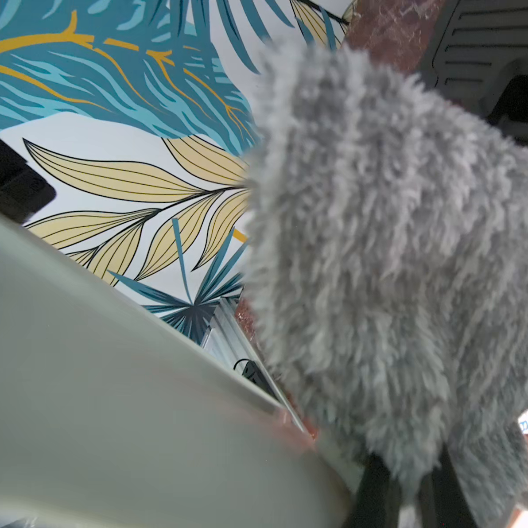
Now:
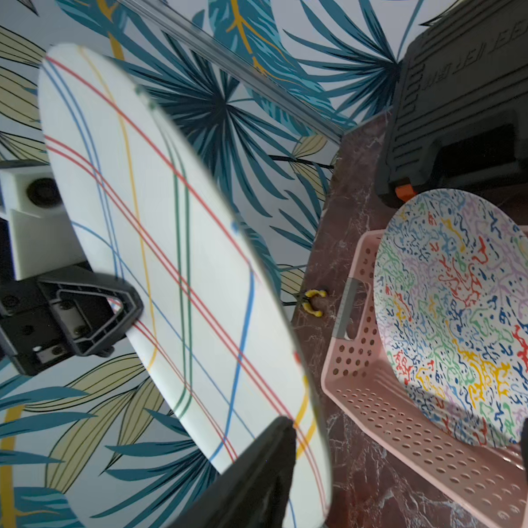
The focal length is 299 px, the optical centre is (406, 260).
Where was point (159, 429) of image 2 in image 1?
[124, 291]
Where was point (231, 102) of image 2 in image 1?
out of view
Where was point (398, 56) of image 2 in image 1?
out of view
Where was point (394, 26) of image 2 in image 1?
out of view
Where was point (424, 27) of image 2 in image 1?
out of view
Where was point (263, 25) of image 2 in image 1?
out of view
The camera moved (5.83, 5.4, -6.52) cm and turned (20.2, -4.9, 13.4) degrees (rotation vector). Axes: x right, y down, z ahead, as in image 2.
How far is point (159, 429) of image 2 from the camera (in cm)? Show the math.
Same point in image 1: (124, 291)
Lens distortion: small, but non-square pixels can throw off triangulation
Estimated depth ≈ 60.4 cm
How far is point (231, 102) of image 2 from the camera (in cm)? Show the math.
Same point in image 1: out of view, so can't triangulate
Estimated depth ≈ 68.7 cm
